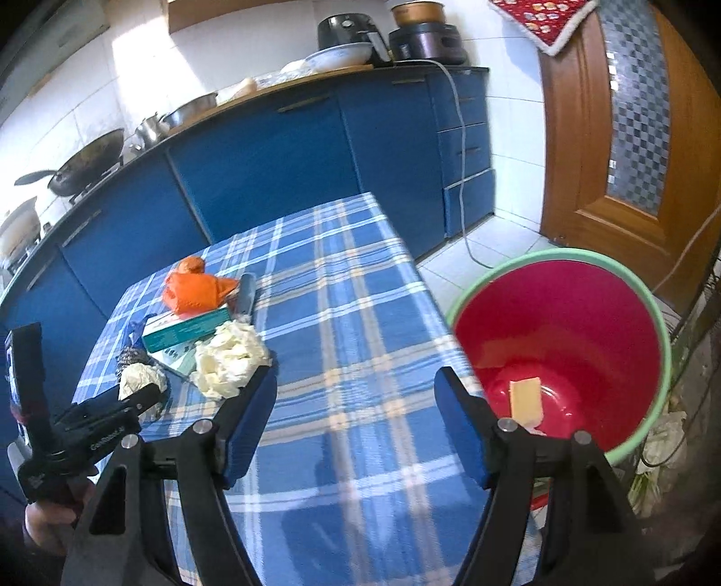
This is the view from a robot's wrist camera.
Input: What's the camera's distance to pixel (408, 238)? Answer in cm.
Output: 104.9
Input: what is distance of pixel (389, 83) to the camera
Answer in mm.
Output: 672
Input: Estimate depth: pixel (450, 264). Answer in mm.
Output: 1117
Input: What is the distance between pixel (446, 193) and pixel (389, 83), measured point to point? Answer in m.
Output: 0.514
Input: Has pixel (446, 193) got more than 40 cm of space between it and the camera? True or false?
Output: True
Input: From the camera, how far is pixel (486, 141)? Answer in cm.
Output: 103.4
